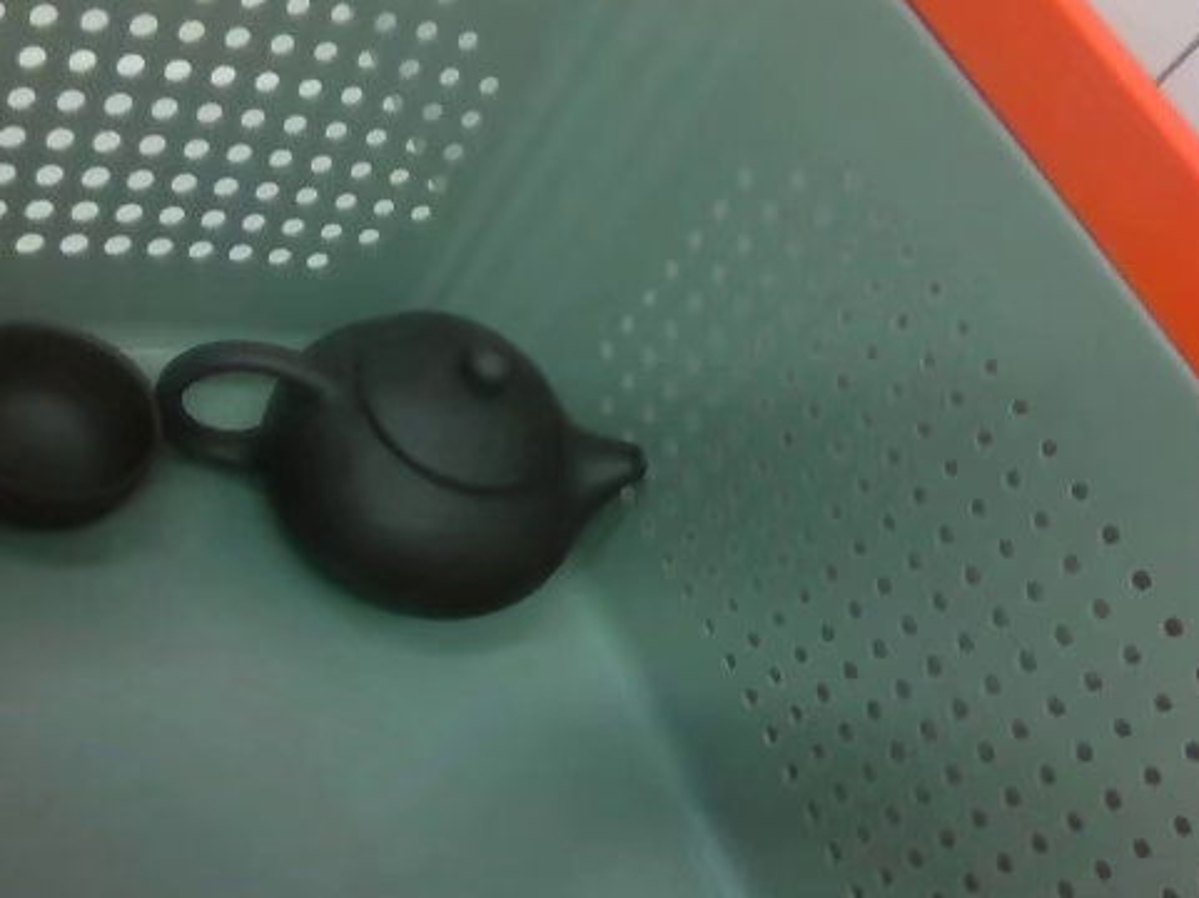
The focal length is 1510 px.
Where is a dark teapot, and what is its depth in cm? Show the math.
Pixel: (422, 460)
Edge pixels: (286, 349), (553, 569)
Span in the image = sqrt((553 - 286)**2 + (569 - 349)**2) = 346 px
True span ~ 8.3 cm
Distance = focal length * true span / span in the image = 1510 * 8.3 / 346 = 36.2 cm
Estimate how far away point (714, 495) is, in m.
0.357
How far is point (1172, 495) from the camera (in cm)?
27.1
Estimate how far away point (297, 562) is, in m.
0.364
